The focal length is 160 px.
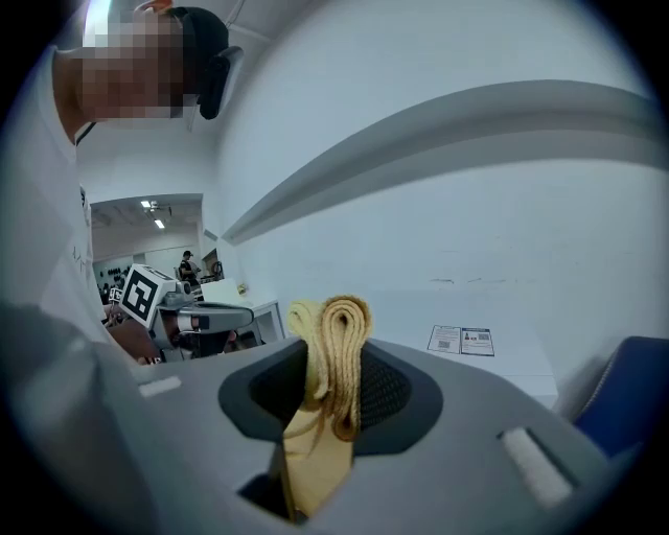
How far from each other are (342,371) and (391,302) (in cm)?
58.3

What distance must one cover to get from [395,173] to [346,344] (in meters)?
0.620

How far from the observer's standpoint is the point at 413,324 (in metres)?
0.559

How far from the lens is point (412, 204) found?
50.3 cm

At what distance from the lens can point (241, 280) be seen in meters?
1.961

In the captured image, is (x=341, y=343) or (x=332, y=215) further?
(x=332, y=215)

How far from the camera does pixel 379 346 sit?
83 millimetres

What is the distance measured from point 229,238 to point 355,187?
6.804 ft

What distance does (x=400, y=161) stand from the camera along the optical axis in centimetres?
49.9

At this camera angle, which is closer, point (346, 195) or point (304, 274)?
point (346, 195)

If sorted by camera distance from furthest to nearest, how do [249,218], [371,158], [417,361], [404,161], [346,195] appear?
[249,218], [346,195], [371,158], [404,161], [417,361]

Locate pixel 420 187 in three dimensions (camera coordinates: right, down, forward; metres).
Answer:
(0.296, -0.262, 0.474)

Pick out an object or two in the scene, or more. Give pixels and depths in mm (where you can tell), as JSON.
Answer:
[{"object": "folded yellow cloth", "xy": [336, 340], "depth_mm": 81}, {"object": "white box", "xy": [491, 320]}, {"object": "blue chair", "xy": [627, 402]}]

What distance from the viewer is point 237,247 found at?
6.184 ft

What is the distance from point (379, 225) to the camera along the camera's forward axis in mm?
599

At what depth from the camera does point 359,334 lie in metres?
0.081

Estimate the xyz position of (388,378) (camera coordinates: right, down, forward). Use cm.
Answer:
(2.6, 5.6, 6.4)

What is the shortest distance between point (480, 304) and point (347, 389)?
55.8 cm
